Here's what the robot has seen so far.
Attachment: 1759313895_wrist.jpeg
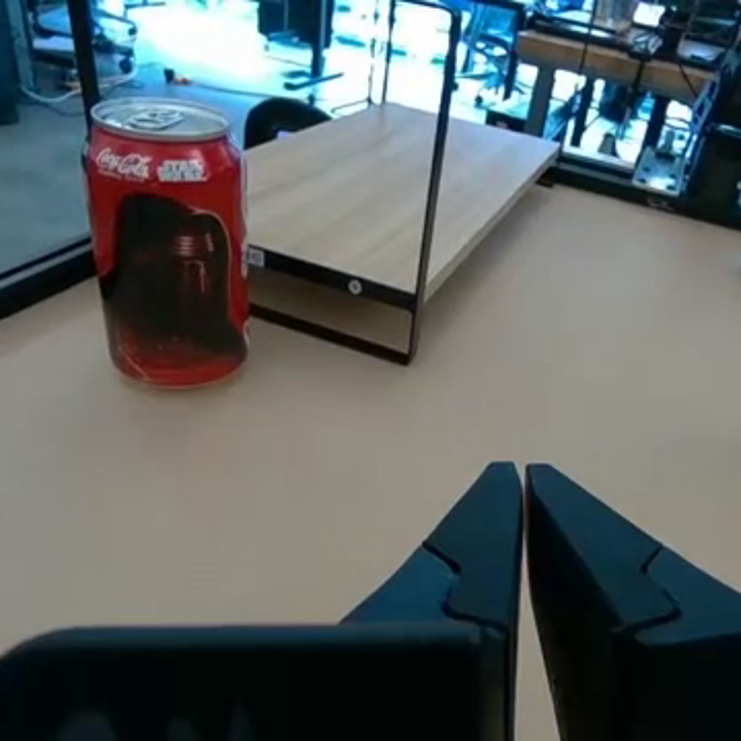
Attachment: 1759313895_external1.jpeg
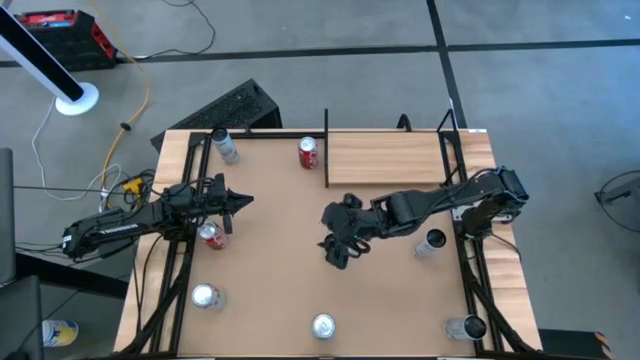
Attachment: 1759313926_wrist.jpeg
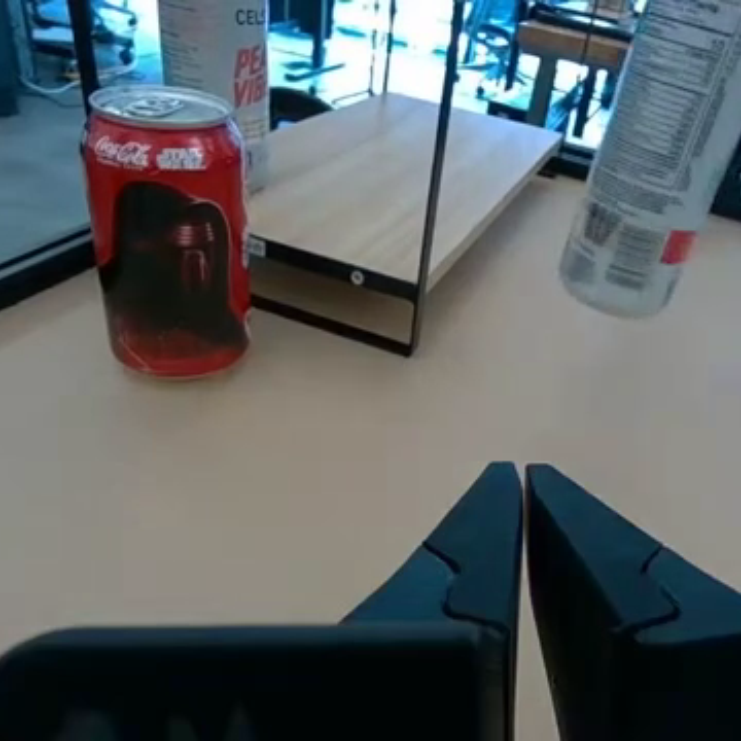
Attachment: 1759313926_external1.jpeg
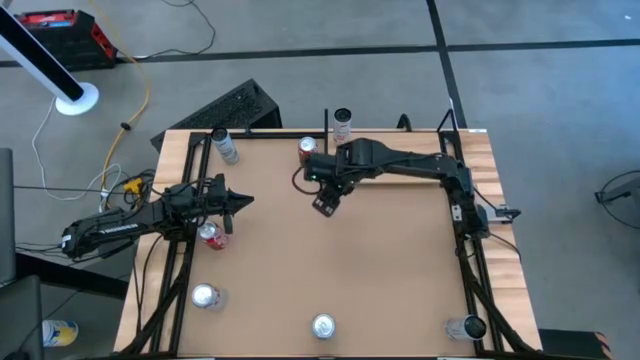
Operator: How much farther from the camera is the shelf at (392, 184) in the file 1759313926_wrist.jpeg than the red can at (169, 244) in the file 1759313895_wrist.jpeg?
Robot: 20.1 centimetres
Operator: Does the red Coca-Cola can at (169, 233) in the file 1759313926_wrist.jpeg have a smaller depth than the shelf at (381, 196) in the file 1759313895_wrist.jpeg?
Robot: Yes
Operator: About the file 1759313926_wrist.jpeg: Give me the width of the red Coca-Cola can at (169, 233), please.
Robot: 6.0 centimetres
